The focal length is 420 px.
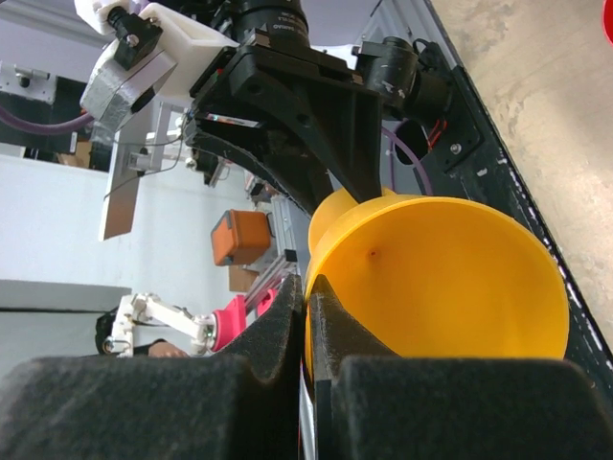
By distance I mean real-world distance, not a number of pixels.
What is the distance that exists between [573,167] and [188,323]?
3.104 feet

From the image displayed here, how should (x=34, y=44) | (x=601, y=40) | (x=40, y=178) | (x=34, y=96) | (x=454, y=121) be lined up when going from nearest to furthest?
(x=601, y=40) < (x=454, y=121) < (x=34, y=44) < (x=34, y=96) < (x=40, y=178)

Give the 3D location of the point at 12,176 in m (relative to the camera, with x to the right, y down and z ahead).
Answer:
(-1.718, -0.311, 2.434)

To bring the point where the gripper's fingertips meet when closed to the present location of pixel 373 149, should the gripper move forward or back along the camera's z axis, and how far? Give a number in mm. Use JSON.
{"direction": "forward", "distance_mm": 120}

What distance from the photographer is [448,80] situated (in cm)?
56.2

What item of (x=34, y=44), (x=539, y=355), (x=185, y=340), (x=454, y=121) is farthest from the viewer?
(x=185, y=340)

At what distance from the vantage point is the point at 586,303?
380 mm

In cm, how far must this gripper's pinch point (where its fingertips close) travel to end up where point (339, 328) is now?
5.8

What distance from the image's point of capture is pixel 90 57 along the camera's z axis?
2.603 feet

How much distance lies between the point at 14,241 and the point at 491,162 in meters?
2.562

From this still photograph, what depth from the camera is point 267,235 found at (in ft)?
5.029

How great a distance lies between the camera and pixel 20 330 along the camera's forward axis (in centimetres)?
234.6

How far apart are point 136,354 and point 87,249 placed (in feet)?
4.897

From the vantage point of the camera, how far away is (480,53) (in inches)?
20.97

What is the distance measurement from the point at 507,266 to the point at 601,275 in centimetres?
30.6

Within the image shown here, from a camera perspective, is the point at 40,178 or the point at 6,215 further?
the point at 40,178

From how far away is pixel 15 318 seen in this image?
93.05 inches

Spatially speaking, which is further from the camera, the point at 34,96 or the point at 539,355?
the point at 34,96

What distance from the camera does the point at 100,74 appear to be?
205 mm

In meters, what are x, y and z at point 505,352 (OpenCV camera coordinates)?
(0.070, 0.043, 0.145)

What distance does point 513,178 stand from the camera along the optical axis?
0.464 metres

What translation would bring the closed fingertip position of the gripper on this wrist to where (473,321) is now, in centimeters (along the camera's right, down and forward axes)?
(6.3, 1.7, 0.7)

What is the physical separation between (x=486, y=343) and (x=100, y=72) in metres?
0.211

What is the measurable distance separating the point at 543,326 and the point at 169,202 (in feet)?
9.393

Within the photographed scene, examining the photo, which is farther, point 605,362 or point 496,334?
point 605,362

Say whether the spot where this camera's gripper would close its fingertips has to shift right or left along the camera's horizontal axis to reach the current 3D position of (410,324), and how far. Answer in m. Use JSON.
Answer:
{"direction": "right", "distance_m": 0.043}

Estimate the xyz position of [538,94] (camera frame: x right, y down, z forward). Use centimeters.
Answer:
(25.6, -14.9, 45.3)
